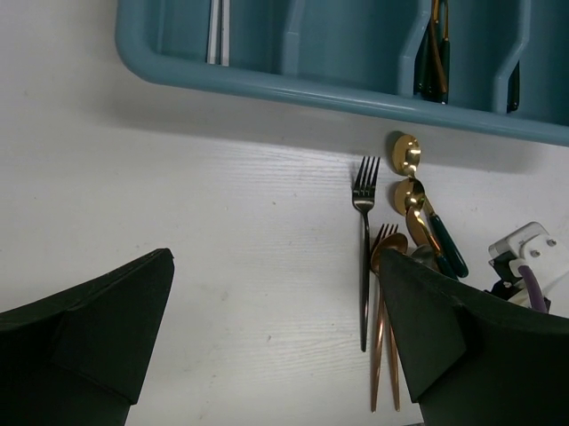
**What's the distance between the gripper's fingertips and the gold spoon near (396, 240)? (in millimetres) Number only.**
261

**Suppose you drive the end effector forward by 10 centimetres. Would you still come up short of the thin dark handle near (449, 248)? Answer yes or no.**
Yes

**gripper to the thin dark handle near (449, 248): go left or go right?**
right

